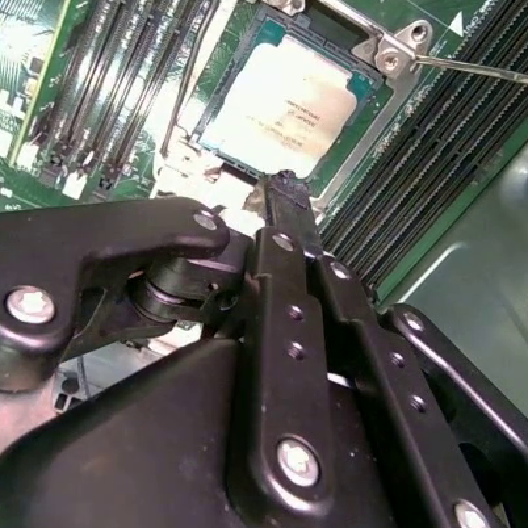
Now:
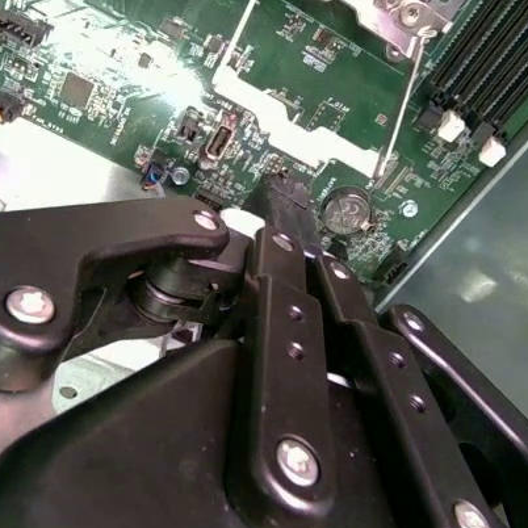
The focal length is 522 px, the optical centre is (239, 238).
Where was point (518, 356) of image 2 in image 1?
hidden
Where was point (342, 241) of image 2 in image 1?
hidden
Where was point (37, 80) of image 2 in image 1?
out of view
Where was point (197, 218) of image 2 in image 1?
on the gripper
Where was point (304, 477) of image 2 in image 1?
on the gripper
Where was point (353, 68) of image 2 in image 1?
hidden
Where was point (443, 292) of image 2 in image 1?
hidden
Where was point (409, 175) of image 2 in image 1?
hidden
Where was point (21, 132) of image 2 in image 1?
out of view
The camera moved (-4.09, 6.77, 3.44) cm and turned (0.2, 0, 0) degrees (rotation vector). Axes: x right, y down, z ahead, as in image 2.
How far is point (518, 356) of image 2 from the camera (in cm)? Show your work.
Same point in image 1: hidden, so can't triangulate
Depth: about 16.7 cm
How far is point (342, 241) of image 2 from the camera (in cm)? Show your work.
Same point in image 1: hidden, so can't triangulate
Depth: about 23.9 cm
